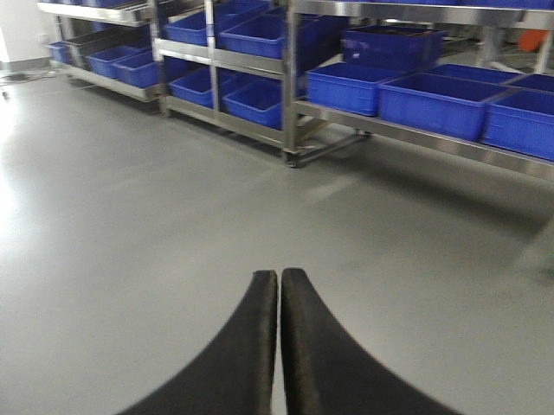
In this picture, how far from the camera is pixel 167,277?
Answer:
1.57 metres
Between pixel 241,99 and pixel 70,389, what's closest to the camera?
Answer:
pixel 70,389
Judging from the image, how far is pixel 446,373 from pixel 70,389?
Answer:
1.02 metres
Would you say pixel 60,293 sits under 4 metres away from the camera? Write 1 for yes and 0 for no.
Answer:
1
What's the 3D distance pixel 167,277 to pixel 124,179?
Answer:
0.95 metres
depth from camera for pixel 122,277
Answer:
1.58 metres
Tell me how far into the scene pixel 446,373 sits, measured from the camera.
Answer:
1.20 metres
